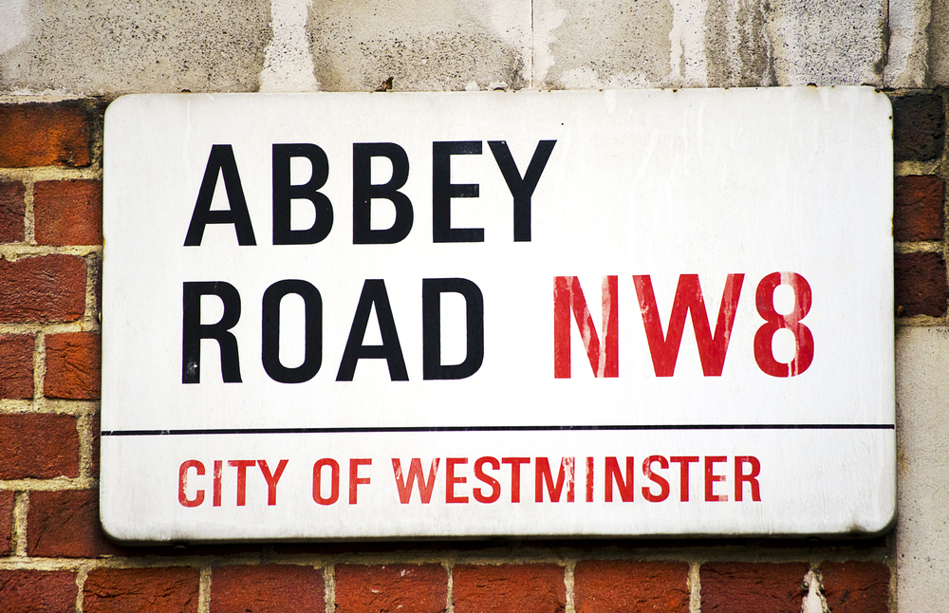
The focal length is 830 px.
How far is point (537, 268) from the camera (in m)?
0.80
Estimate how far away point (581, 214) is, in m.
0.81
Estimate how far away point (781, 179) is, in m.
0.81
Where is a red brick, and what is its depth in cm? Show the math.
Pixel: (65, 525)
Edge pixels: (27, 513), (120, 549)
Span in the image = √((120 - 27)² + (549 - 513)²) = 100 px
Actual span ≈ 9.7 cm
Depth = focal length · actual span / span in the image = 830 · 9.7 / 100 = 80.5 cm
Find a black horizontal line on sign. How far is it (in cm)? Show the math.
Pixel: (551, 429)
Edge pixels: (107, 435), (893, 429)
Span in the image = √((893 - 107)² + (435 - 429)²) = 786 px
Actual span ≈ 75.1 cm
Depth = focal length · actual span / span in the image = 830 · 75.1 / 786 = 79.3 cm
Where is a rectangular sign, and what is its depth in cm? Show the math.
Pixel: (499, 315)
Edge pixels: (106, 321), (892, 315)
Span in the image = √((892 - 106)² + (321 - 315)²) = 786 px
Actual span ≈ 75.7 cm
Depth = focal length · actual span / span in the image = 830 · 75.7 / 786 = 79.9 cm
